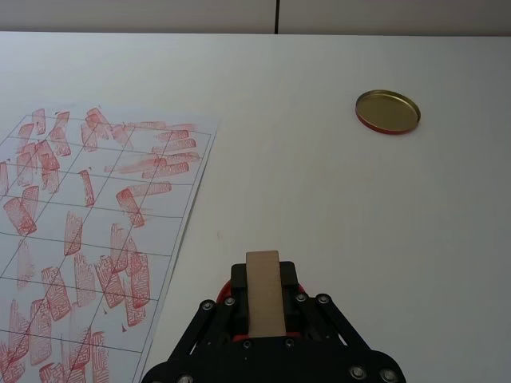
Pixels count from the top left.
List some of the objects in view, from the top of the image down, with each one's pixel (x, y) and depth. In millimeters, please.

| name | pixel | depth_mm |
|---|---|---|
| round metal lid | [388, 112] | 321 |
| white paper sheet | [97, 202] | 257 |

